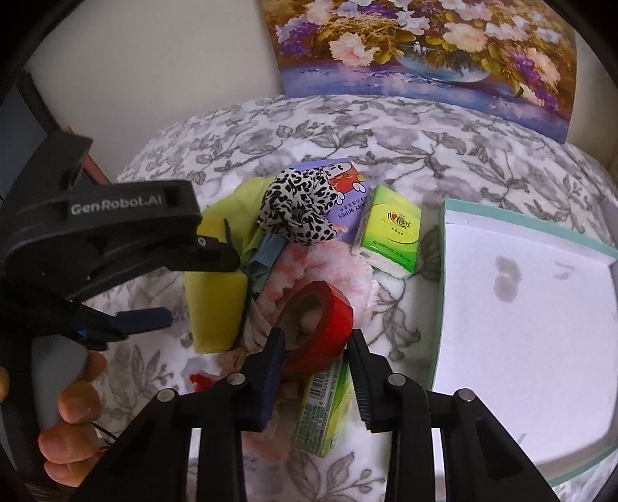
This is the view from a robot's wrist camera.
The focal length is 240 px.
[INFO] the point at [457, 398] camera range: 2.5 inches
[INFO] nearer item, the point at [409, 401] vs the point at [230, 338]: the point at [409, 401]
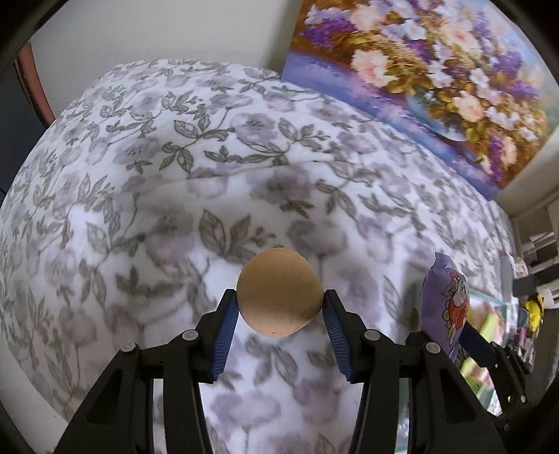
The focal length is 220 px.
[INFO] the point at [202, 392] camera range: 6.2 inches
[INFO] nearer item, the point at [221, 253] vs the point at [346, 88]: the point at [221, 253]
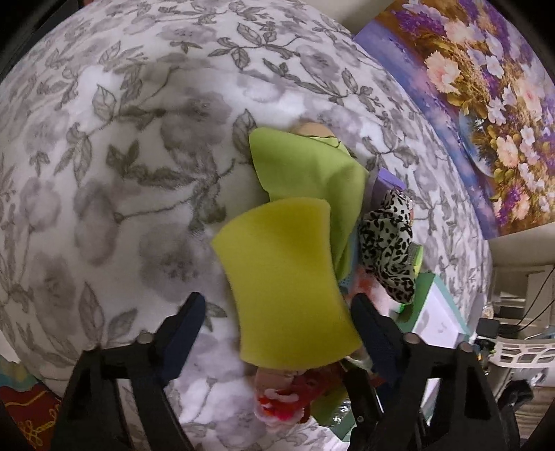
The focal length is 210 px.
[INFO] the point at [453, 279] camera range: 11.2 inches
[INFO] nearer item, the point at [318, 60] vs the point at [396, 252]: the point at [396, 252]
